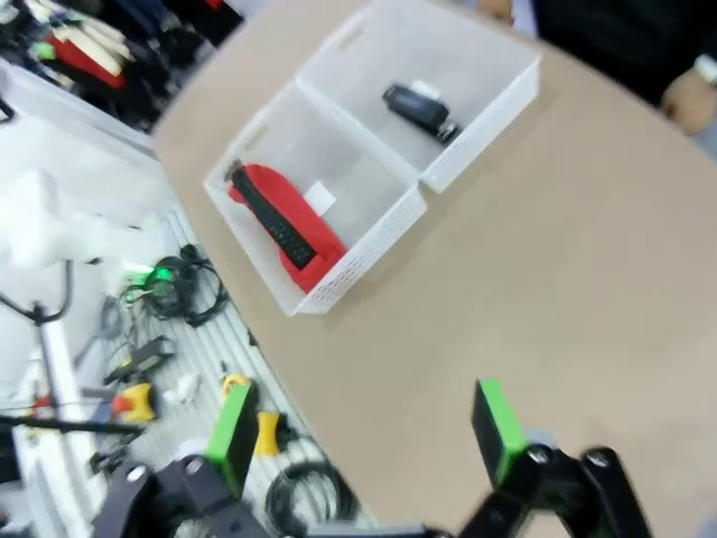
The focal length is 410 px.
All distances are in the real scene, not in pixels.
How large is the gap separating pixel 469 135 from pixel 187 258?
675 millimetres

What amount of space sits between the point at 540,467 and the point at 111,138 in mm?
2213

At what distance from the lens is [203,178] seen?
2.356 feet

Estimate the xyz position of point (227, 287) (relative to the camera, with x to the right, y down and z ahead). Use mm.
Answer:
(-206, 16, 620)

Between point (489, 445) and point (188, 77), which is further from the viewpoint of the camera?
point (188, 77)

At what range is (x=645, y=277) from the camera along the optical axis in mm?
356

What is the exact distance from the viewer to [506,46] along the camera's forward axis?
0.418 m

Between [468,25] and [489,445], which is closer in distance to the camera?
[489,445]

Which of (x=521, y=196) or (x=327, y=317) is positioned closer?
(x=521, y=196)

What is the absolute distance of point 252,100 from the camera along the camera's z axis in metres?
0.707

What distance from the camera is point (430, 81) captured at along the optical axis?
530 mm

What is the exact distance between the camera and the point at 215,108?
0.759 meters

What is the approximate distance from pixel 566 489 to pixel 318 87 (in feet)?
2.035

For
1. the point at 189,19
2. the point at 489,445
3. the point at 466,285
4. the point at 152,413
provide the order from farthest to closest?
the point at 189,19 → the point at 152,413 → the point at 466,285 → the point at 489,445

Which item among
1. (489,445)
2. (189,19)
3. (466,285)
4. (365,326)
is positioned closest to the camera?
(489,445)

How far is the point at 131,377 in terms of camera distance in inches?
33.57

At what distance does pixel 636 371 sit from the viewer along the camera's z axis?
0.342 m

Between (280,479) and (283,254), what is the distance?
39.9cm

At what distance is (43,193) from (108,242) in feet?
0.639

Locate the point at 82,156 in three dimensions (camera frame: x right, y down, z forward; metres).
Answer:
(-1.259, -0.551, 1.496)

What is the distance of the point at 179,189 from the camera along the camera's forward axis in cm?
74.6

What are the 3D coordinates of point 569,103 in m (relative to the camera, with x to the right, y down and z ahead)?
(0.264, -0.218, 0.431)

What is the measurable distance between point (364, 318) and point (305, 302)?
84 millimetres
